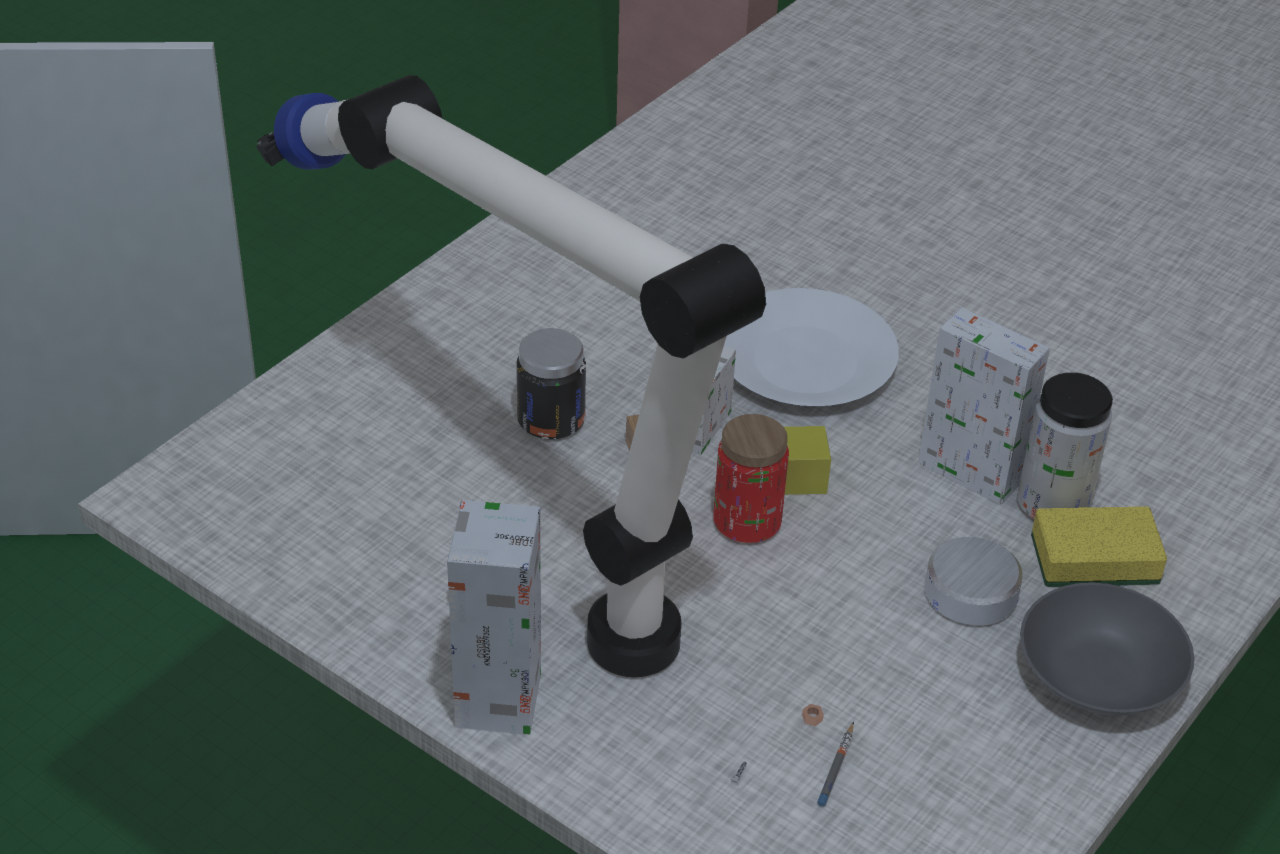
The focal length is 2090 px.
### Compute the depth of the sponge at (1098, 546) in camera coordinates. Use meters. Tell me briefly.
1.90m or so.

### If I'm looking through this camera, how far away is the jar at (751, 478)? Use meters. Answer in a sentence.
It's roughly 1.88m from the lens.

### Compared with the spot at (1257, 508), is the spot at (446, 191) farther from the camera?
yes

